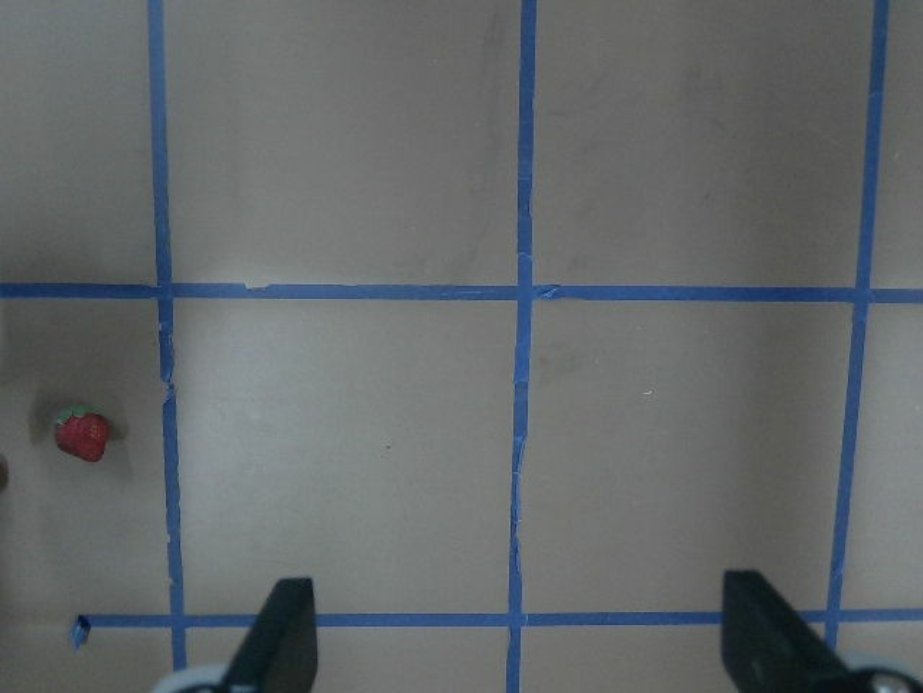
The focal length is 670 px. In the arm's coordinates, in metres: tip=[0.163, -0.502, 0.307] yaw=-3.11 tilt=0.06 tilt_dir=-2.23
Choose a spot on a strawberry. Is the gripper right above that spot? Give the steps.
Strawberry: at (81, 429)
Where the gripper would land: (470, 405)
Error right in the image ≈ -0.252 m
Error up in the image ≈ -0.005 m
Image right, in the arm's axes = (cos(yaw), sin(yaw)) = (cos(-3.11), sin(-3.11)) = (-1.000, -0.032)
Image up, in the arm's axes = (-sin(yaw), cos(yaw)) = (0.032, -1.000)
Move = error right * image right + error up * image up = -0.252 * (-1.000, -0.032) + (-0.005) * (0.032, -1.000) = (0.252, 0.013) m
Target = tip + move = (0.163, -0.502) + (0.252, 0.013) = (0.415, -0.489) m
Distance to move = sqrt(0.252^2 + 0.013^2) = 0.252 m
Lined up (within 0.02 m)? 0.252 >= 0.02, so no
